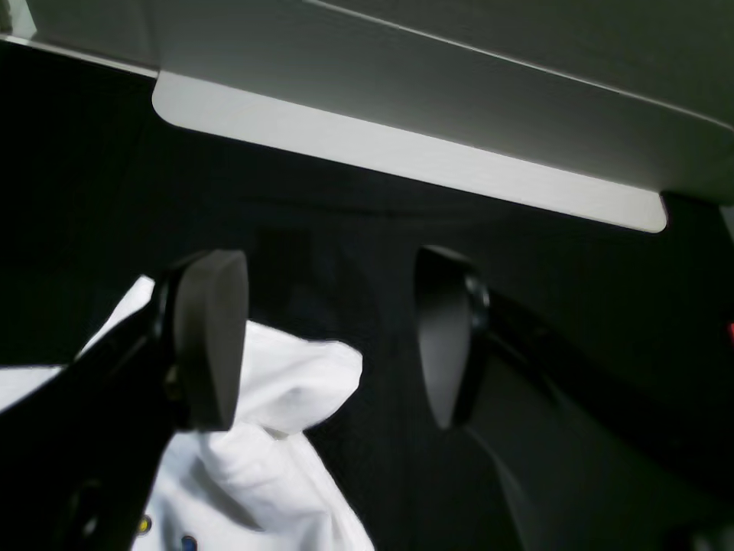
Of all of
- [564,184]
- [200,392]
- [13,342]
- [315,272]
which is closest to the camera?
[200,392]

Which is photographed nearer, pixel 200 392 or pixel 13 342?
pixel 200 392

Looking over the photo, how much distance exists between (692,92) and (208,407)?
1.510 feet

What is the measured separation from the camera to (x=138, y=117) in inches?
12.89

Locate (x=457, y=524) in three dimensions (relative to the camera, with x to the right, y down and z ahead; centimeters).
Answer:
(6.1, 17.1, 29.4)

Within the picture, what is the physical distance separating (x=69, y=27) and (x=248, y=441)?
35.0cm

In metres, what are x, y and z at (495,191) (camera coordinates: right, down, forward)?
(0.124, -0.082, 0.425)

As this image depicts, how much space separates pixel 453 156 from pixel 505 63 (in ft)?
0.313

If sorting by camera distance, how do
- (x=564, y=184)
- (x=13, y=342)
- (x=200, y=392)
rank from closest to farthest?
(x=200, y=392)
(x=13, y=342)
(x=564, y=184)

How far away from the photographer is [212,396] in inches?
3.21

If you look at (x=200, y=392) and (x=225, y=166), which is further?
(x=225, y=166)

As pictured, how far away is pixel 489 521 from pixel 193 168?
0.345 metres

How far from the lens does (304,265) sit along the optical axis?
32.9 centimetres

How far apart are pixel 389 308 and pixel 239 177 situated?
16.4cm

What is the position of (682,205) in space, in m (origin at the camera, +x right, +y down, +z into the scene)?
(0.361, -0.081, 0.518)

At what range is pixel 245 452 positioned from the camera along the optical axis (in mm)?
234

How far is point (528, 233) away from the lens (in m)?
0.425

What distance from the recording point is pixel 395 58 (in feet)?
1.132

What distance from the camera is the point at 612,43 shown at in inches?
13.26

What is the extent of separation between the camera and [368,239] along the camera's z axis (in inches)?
14.15

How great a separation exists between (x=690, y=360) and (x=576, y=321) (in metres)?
0.124

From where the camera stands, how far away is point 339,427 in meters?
0.291

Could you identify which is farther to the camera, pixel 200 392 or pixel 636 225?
pixel 636 225
